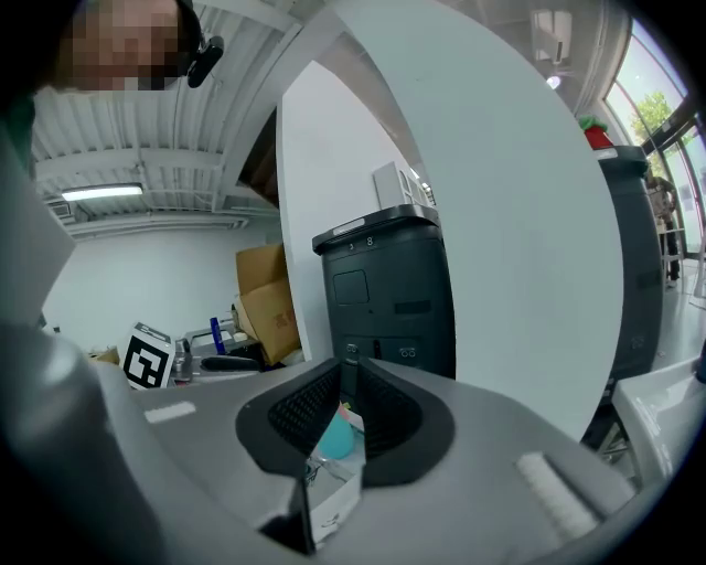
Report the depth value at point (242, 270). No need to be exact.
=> I'd say 0.8 m.
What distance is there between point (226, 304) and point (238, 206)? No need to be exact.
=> Approximately 1.7 m.
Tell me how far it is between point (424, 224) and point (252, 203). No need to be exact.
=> About 3.0 m, straight-line.
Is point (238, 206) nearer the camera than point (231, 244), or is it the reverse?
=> Point (238, 206), I think.
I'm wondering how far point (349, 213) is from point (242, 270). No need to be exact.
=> It's about 0.8 m.
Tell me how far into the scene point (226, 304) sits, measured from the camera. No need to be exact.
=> Roughly 2.6 m.
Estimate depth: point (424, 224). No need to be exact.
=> 0.5 m.
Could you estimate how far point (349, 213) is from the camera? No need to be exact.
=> Maybe 1.2 m.
